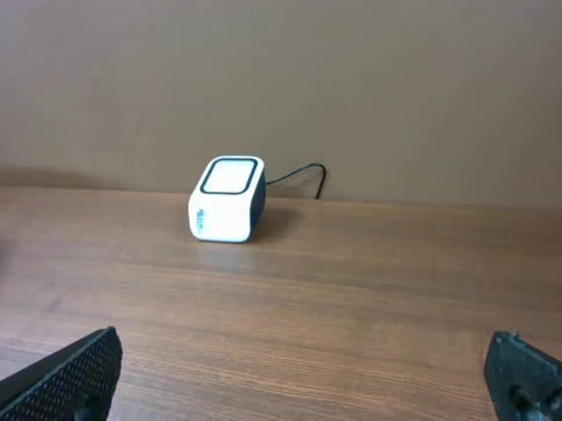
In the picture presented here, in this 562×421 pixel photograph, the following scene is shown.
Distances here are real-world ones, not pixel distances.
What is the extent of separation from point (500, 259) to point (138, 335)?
1.358ft

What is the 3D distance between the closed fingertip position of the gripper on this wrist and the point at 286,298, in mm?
321

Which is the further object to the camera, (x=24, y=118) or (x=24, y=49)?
(x=24, y=118)

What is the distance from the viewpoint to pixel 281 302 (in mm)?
404

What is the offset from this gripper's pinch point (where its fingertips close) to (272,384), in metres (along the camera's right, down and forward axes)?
(-0.012, 0.107, 0.215)

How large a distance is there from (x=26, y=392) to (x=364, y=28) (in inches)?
21.74

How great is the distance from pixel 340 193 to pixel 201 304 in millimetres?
315

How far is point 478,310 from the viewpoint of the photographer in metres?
0.36

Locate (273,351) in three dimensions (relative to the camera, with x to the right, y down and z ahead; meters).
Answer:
(-0.006, 0.127, 0.342)

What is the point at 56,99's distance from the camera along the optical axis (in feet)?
2.32

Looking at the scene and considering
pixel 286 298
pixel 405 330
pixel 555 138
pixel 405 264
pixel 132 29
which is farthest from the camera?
pixel 132 29

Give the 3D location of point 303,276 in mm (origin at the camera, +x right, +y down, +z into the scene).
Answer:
(27, 77, 443)

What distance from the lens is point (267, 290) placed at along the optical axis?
42.6 centimetres

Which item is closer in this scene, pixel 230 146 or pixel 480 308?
pixel 480 308

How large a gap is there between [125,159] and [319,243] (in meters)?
0.43

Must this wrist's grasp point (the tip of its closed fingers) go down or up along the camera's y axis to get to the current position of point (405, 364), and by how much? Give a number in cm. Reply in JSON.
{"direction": "down", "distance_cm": 9.6}

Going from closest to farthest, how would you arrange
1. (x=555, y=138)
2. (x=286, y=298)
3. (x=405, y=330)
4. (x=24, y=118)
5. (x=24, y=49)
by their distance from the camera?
(x=405, y=330) → (x=286, y=298) → (x=555, y=138) → (x=24, y=49) → (x=24, y=118)

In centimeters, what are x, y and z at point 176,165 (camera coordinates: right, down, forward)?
(-18.8, -8.1, 69.8)

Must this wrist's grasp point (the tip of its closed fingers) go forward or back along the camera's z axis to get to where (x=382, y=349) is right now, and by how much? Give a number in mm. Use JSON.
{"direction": "forward", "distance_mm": 238}

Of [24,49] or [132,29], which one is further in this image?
[24,49]

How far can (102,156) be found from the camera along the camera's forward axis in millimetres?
734

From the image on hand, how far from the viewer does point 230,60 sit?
588mm

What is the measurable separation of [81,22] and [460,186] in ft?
2.17

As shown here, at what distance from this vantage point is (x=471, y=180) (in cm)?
56.4

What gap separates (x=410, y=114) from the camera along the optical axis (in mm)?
547

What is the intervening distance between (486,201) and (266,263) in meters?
0.36

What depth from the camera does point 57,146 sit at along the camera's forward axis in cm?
75.3
